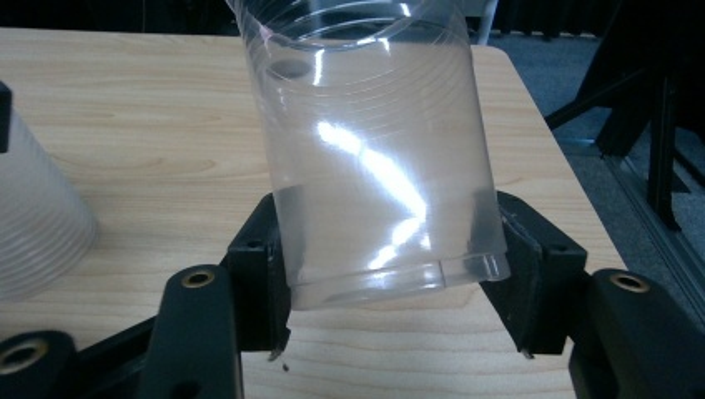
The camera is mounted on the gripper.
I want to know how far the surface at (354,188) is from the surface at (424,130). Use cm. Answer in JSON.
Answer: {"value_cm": 2.0}
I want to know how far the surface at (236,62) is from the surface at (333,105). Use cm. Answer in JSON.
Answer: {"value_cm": 37.5}
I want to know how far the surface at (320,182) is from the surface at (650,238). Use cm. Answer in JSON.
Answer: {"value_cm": 121.9}
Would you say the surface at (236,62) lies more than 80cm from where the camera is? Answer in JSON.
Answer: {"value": false}
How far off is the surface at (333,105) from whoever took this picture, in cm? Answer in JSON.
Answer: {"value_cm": 7.7}
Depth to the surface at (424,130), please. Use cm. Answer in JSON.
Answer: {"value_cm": 7.8}
